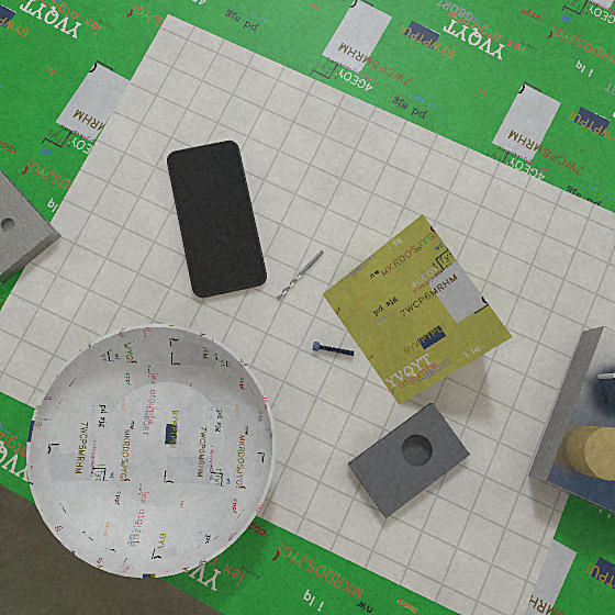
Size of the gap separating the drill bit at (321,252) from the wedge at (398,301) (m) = 0.03
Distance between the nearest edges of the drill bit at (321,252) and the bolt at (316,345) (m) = 0.06
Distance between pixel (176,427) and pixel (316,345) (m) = 0.16
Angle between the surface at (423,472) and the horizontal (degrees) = 1
